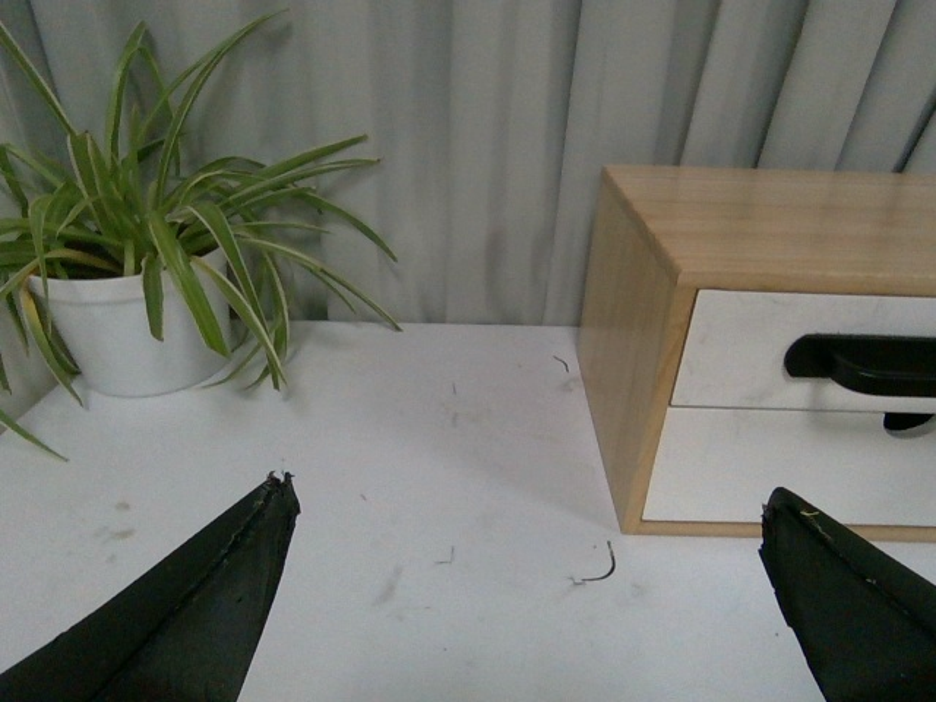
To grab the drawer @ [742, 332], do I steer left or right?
right

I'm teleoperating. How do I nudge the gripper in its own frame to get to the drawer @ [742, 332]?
Right 15.1 cm; down 8.6 cm; forward 22.2 cm

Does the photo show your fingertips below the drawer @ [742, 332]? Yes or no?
Yes

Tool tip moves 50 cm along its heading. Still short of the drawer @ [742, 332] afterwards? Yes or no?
No

